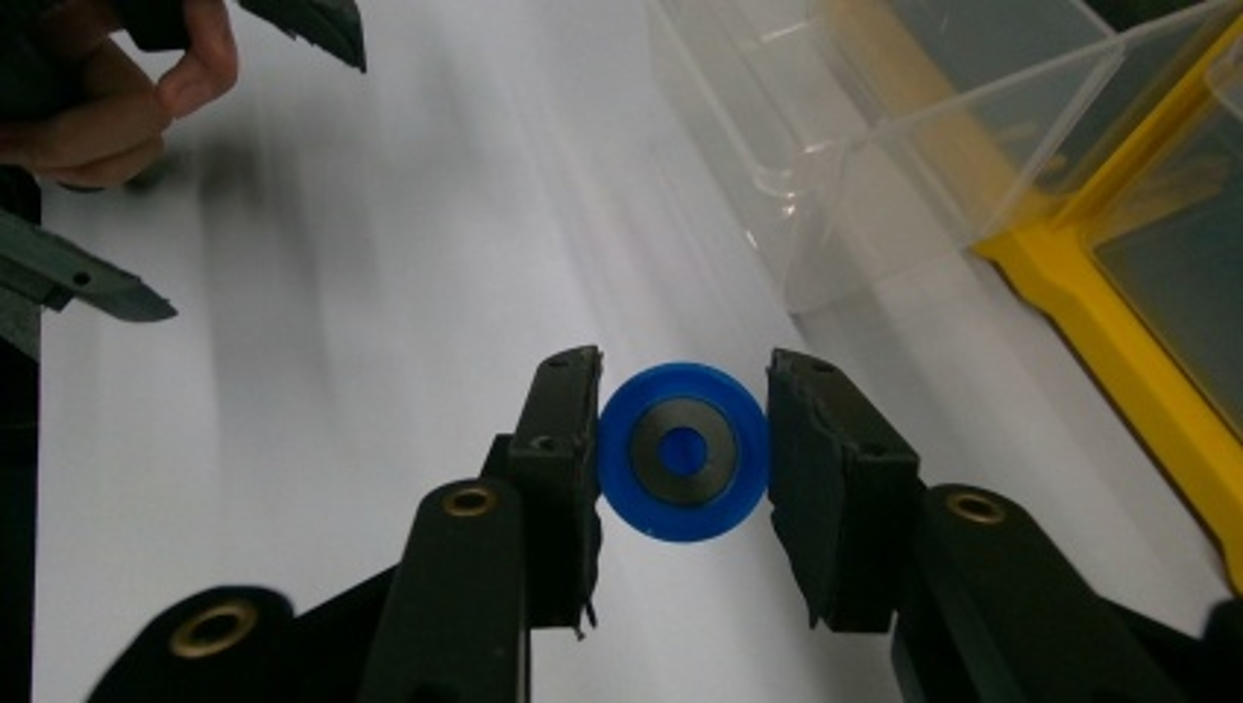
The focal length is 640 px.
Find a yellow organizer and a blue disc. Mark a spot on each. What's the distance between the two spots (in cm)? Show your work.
Yellow organizer: at (1171, 174), depth ≈ 16.6 cm
Blue disc: at (684, 426), depth ≈ 8.5 cm
Difference in the image plane ≈ 14.7 cm
Depth difference = 16.6 - 8.5 = 8.1 cm
Straight-line distance = √(difference in the image plane² + depth difference²) = √(14.7² + 8.1²) = 16.8 cm
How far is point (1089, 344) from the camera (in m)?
0.197
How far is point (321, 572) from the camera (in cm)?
20.1
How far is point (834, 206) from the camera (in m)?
0.163
